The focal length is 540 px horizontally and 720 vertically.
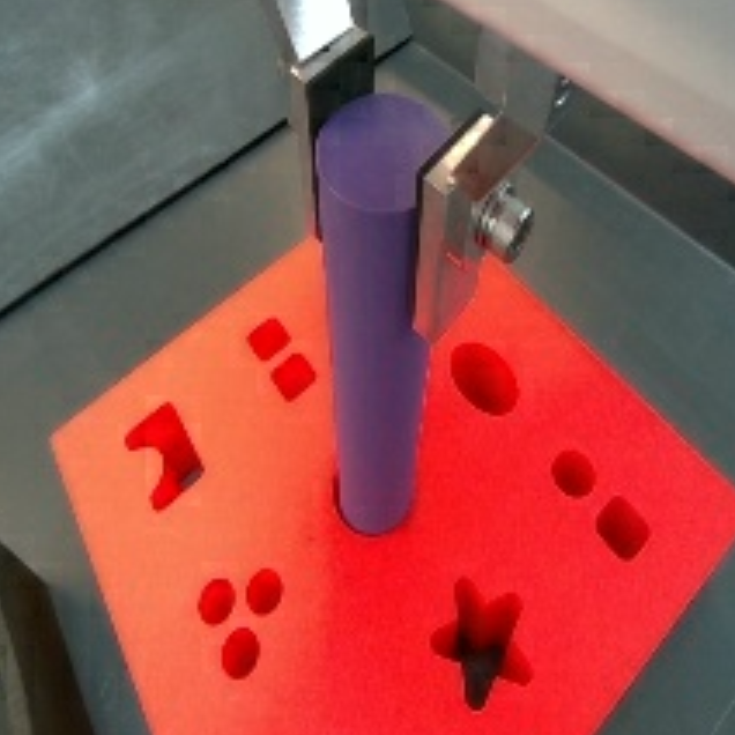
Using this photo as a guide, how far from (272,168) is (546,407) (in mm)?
281

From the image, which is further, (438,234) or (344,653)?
(344,653)

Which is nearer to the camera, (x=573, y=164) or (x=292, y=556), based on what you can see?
(x=292, y=556)

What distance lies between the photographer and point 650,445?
0.784 feet

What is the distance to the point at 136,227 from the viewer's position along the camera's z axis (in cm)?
42.0

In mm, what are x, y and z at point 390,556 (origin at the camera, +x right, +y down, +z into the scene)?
(9, 59, 224)

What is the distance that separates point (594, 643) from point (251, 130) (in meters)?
0.383

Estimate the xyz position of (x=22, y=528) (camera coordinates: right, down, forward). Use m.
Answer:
(-0.194, 0.068, 0.299)

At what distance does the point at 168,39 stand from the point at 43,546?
0.299 meters

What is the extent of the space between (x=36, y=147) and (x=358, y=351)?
0.356m

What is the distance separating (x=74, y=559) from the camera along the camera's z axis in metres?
0.288

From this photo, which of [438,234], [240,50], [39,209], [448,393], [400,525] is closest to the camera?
[438,234]

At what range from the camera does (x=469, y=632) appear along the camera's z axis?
0.234m

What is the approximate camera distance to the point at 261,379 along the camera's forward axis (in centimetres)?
27.1

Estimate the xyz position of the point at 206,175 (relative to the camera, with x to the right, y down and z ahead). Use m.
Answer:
(-0.133, -0.119, 0.442)

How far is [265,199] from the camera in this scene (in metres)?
0.422

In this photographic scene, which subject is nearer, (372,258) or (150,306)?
(372,258)

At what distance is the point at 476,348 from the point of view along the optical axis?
0.274 meters

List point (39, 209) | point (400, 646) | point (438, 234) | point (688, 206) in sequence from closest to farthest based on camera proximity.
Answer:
point (438, 234) < point (400, 646) < point (688, 206) < point (39, 209)

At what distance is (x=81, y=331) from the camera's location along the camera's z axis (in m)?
0.370

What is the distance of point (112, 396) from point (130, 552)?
68 mm

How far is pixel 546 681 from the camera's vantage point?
0.653ft
